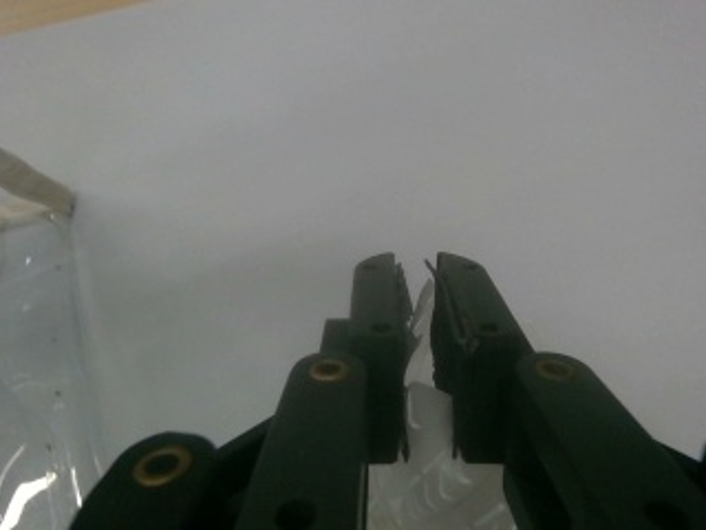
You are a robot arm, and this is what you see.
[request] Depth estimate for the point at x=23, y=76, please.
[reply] That's 207 millimeters.
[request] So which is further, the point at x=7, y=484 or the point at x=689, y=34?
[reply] My answer is the point at x=689, y=34.
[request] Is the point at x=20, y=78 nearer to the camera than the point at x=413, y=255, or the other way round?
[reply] Looks like the point at x=413, y=255.
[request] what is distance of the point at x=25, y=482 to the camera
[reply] That's 142 millimeters.
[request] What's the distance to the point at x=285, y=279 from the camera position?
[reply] The point at x=285, y=279 sits about 168 millimeters away.
